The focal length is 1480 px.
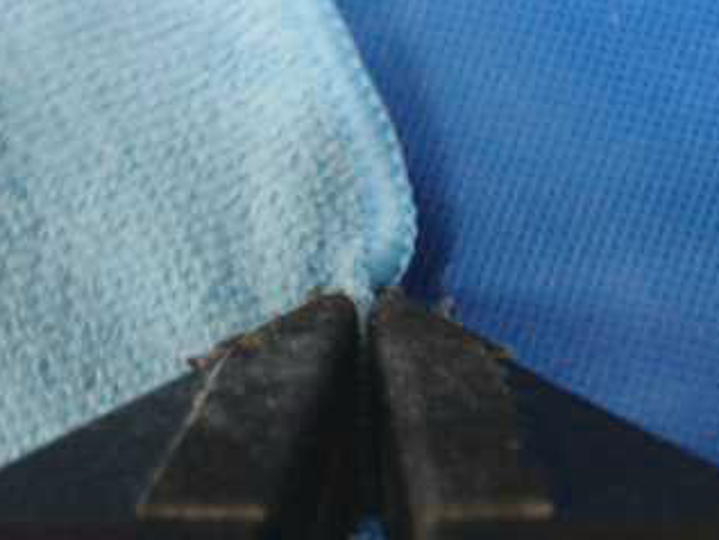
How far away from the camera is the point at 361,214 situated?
0.545ft

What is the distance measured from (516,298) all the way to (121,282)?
0.04 meters

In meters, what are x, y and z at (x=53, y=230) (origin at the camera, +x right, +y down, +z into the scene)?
(-0.035, -0.005, 0.168)

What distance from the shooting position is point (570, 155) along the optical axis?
161 millimetres

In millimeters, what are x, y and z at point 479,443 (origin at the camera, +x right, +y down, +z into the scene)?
(8, 12, 99)

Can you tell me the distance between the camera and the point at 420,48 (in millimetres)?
163

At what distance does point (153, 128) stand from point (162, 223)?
0.036ft

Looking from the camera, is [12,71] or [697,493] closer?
[697,493]

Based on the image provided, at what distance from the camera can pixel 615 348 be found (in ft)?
0.52

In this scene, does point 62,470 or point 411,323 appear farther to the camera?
point 411,323

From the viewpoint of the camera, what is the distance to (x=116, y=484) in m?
0.09

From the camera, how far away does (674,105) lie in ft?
0.53

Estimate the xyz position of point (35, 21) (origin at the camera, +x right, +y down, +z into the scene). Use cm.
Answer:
(-3.7, -2.9, 17.1)

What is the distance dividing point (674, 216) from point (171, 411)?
0.07m

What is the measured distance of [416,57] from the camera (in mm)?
163

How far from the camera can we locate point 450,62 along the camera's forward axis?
163 millimetres

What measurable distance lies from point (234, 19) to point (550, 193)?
0.138 ft

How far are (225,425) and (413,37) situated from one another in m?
0.07

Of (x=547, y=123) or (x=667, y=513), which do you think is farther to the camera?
(x=547, y=123)

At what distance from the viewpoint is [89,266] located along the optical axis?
0.17 m

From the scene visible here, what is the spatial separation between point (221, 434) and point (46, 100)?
78 millimetres
